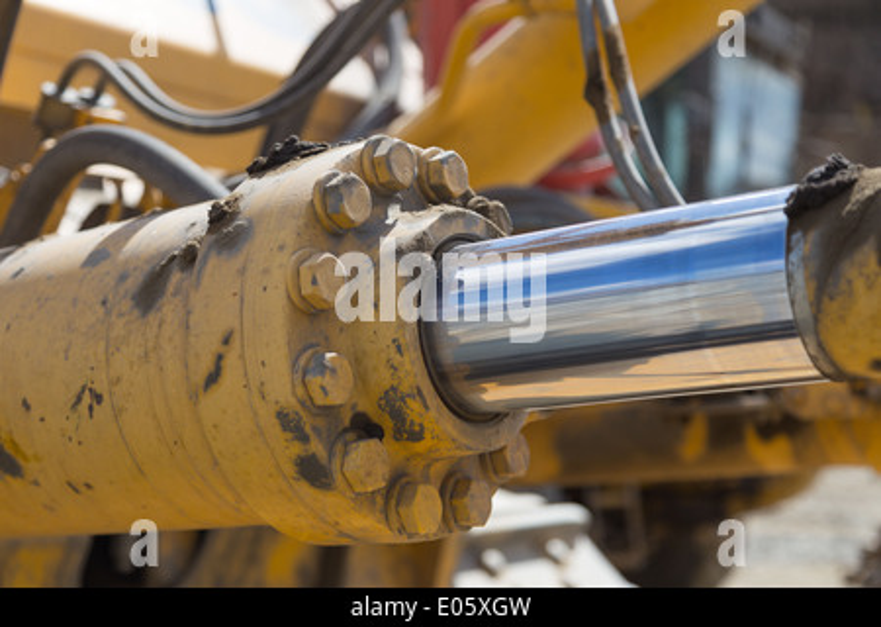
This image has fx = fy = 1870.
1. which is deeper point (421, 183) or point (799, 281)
Point (421, 183)
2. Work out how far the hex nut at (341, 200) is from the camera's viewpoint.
1032 millimetres
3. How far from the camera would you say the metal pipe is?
984 millimetres
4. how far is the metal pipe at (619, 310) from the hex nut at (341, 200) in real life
167 millimetres
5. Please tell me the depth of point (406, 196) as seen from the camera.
1094 millimetres
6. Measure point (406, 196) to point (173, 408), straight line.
182 millimetres
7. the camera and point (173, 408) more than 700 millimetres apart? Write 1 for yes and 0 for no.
1
